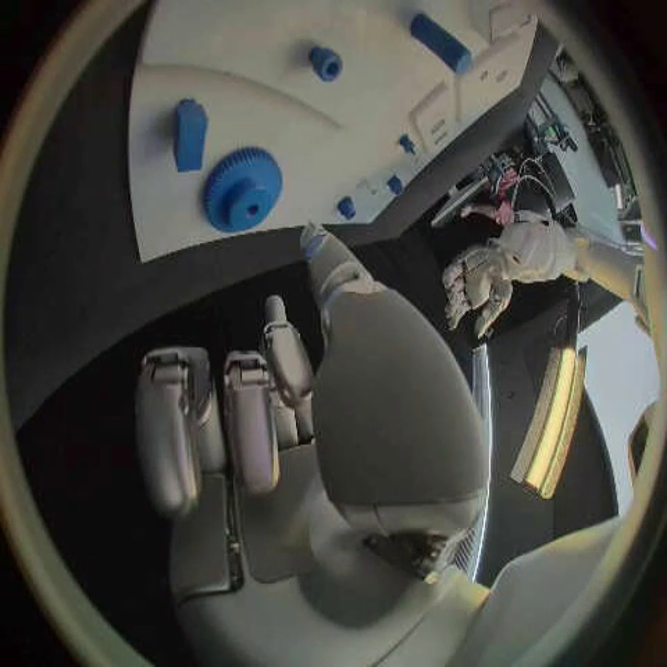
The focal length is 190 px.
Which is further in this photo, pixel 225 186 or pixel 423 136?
pixel 423 136

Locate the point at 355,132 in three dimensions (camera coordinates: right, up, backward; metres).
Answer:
(0.024, 0.146, -0.133)

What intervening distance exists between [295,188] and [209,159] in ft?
0.30

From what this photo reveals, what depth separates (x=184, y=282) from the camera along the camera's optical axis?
16.6 centimetres

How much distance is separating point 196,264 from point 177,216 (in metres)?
0.07

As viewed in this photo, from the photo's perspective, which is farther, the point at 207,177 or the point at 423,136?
the point at 423,136

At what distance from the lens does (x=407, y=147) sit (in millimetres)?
172

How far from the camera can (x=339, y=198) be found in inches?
8.84

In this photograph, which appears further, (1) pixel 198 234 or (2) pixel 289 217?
(2) pixel 289 217

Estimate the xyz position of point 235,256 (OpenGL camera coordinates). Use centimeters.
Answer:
(-11.1, 7.4, -20.2)

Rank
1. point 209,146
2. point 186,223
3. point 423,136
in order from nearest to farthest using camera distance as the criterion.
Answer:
point 209,146
point 186,223
point 423,136

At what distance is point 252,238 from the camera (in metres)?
0.20

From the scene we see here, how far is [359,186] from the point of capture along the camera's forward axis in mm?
225

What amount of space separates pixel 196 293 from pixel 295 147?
17.8cm

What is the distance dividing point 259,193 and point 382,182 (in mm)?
221

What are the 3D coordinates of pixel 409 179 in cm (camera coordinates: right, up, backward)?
(15.2, 23.1, -29.0)

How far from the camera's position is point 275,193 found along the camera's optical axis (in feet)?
0.42

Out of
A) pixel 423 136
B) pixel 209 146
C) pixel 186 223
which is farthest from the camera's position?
pixel 423 136

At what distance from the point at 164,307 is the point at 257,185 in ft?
0.54

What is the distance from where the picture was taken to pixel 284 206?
17.5 centimetres

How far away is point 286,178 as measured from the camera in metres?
0.14

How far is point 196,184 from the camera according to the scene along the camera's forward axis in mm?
91

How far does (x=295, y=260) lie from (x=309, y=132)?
22.5 centimetres
